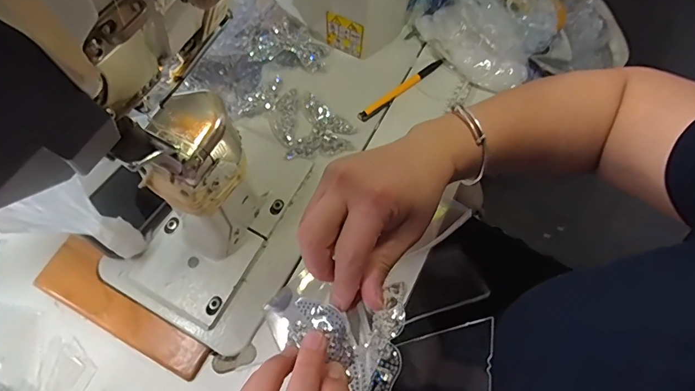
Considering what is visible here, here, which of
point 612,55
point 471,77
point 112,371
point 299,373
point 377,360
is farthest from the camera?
point 612,55

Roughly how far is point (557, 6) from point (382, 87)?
25.4 centimetres

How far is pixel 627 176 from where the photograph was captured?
32.7 centimetres

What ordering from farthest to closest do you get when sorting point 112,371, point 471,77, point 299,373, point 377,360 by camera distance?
point 471,77 → point 112,371 → point 377,360 → point 299,373

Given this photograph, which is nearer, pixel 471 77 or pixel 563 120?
pixel 563 120

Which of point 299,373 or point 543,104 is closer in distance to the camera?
point 299,373

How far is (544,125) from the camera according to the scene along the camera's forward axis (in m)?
0.34

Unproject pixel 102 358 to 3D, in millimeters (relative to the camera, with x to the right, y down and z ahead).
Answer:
(-237, 155, 417)

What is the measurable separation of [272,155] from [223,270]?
0.13m

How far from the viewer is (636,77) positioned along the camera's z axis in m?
0.33

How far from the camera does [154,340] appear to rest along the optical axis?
0.41 meters

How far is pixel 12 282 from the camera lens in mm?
449

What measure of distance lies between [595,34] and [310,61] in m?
0.40

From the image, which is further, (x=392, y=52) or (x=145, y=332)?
(x=392, y=52)

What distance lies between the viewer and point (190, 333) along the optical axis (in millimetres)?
412

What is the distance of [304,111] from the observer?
495mm

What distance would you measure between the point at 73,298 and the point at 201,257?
0.13 m

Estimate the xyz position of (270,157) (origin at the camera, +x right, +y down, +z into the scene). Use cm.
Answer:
(-8.7, -4.3, 46.6)

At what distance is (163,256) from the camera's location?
16.80 inches

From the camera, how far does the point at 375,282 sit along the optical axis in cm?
26.3

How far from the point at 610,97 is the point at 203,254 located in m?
0.39

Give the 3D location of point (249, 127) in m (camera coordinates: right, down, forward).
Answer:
(-0.115, -0.081, 0.483)

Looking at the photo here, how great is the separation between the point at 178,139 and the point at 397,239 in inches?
6.32
